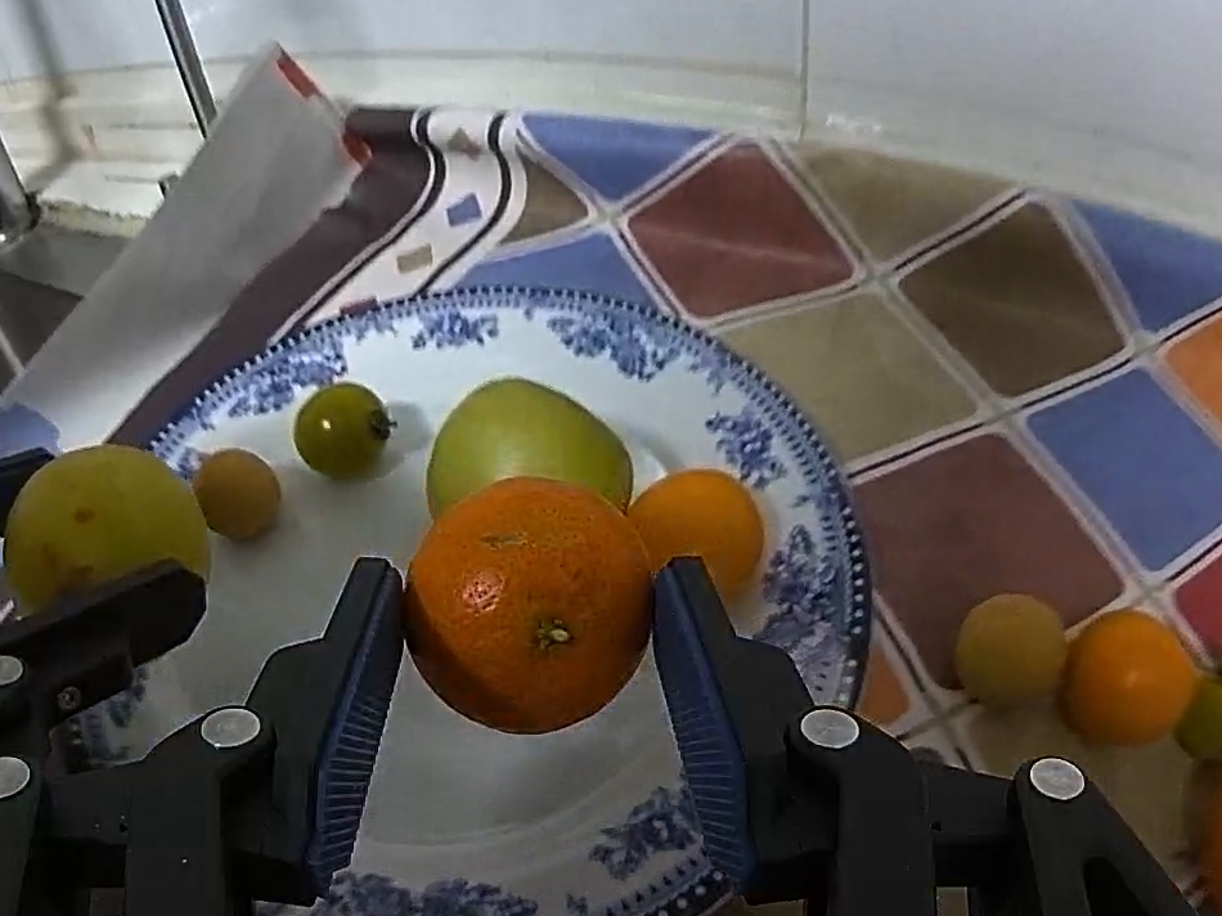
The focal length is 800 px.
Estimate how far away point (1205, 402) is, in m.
0.205
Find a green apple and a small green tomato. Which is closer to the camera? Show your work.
Green apple: at (530, 444), depth ≈ 17.8 cm
Small green tomato: at (341, 429), depth ≈ 22.5 cm
Depths: 17.8 < 22.5
Closer to the camera: green apple
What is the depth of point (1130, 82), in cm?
21.0
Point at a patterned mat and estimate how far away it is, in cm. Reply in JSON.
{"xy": [1160, 407], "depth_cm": 20.9}
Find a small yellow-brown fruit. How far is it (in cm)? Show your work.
Location: (237, 493)
Endpoints: (222, 450), (258, 540)
Size in the image = √((258 - 222)² + (540 - 450)²) = 97 px
True size ≈ 2.8 cm
Distance = focal length × true size / size in the image = 800 × 2.8 / 97 = 23.1 cm
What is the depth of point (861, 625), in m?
0.165
